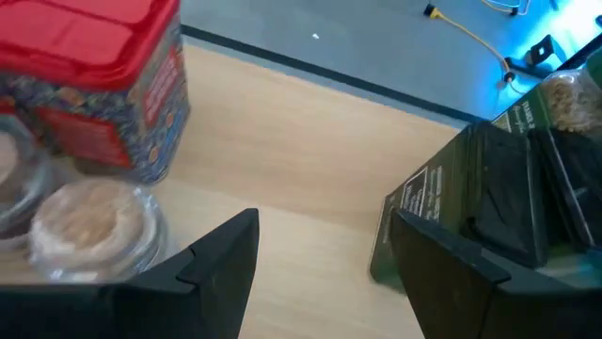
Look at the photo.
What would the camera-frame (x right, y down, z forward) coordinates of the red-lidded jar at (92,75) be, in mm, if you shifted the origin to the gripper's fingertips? (-79, -49, -10)
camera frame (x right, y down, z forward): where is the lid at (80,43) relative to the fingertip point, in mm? (-83, -60, -9)
